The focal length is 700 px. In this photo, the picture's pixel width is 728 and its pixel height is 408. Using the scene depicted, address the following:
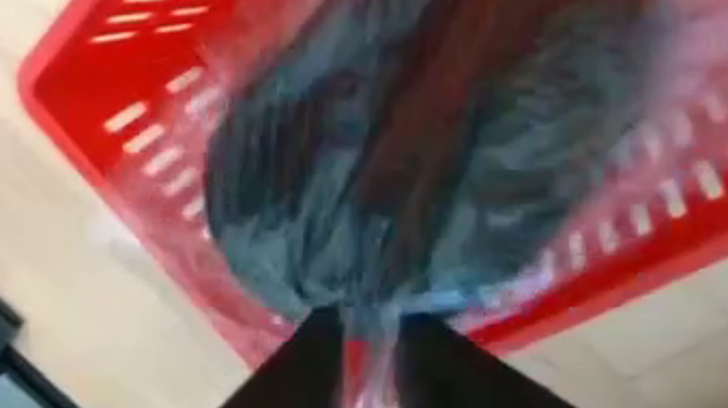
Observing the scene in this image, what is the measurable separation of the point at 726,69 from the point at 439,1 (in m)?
0.066

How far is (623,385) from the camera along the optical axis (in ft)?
0.678

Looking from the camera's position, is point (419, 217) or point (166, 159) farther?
point (166, 159)

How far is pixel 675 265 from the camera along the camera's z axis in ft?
0.422

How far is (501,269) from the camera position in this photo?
0.129 m

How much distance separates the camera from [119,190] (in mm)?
158

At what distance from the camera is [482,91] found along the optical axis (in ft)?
0.433

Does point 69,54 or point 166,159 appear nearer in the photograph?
point 69,54

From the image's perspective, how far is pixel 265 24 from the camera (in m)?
0.183

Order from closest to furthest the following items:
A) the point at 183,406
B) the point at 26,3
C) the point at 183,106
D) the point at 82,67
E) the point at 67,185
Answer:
1. the point at 82,67
2. the point at 183,106
3. the point at 26,3
4. the point at 67,185
5. the point at 183,406

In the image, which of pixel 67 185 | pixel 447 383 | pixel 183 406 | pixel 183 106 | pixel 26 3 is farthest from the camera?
pixel 183 406

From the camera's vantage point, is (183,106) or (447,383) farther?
(183,106)

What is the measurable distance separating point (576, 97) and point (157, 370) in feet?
0.636

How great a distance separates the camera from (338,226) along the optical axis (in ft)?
0.423

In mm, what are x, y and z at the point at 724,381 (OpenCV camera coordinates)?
(98, 48, 197)

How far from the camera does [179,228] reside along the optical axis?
0.531 feet

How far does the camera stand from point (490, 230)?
0.130 m

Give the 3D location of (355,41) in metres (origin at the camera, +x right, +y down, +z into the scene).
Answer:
(-0.002, -0.031, 0.134)

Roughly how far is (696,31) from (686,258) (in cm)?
5.4

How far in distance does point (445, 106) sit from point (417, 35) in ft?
0.049

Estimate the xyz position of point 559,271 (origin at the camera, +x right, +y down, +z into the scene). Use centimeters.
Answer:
(3.7, 1.3, 13.7)

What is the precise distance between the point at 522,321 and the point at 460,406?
67 millimetres

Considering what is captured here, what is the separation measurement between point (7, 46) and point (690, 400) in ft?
0.769
